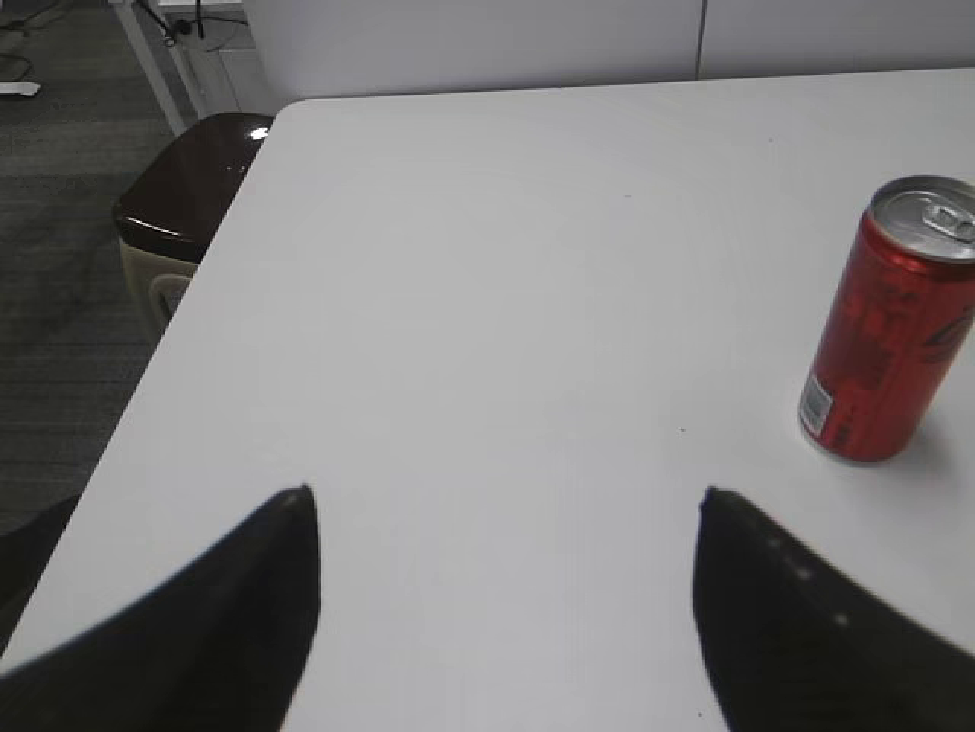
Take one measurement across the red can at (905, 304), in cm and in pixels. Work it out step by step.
Actual size ≈ 14.1 cm
Opposite edges: (854, 460), (948, 177)
Size in the image = √((948 − 854)² + (460 − 177)²) = 298 px
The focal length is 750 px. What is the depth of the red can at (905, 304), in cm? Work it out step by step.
Distance = focal length × actual size / size in the image = 750 × 14.1 / 298 = 35.5 cm
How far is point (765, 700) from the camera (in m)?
0.093
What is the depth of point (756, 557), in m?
0.094
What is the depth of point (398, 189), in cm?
57.3
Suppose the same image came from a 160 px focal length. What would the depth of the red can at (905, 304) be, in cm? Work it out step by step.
Distance = focal length × actual size / size in the image = 160 × 14.1 / 298 = 7.6 cm
